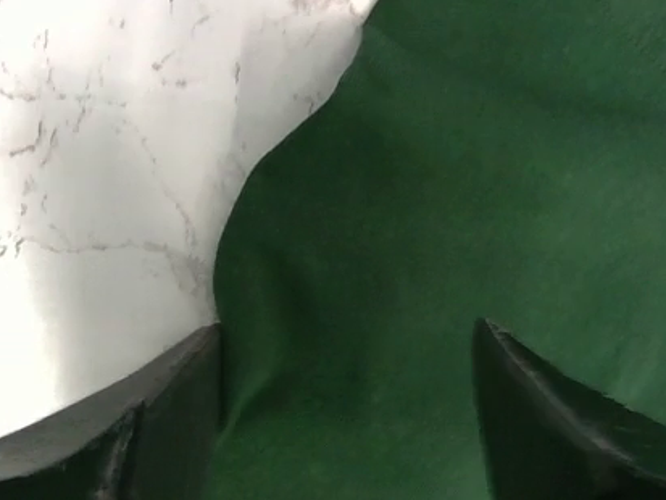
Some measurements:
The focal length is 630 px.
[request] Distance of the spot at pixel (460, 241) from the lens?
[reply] 16.5cm
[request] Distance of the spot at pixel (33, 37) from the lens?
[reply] 13.3cm
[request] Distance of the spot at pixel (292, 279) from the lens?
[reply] 15.5cm
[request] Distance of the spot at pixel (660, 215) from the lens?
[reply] 18.3cm
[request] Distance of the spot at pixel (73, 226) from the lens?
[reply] 14.1cm
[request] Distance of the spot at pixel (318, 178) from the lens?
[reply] 15.3cm
